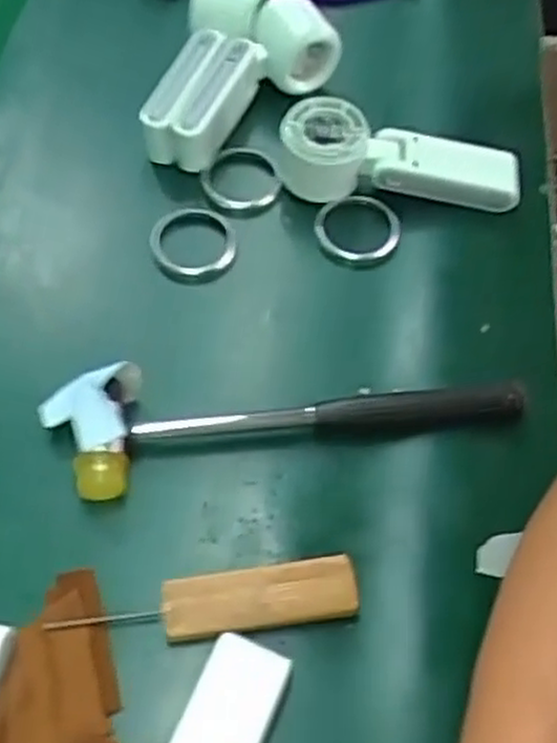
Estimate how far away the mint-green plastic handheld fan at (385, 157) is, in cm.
58.5
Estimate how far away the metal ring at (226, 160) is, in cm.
60.5
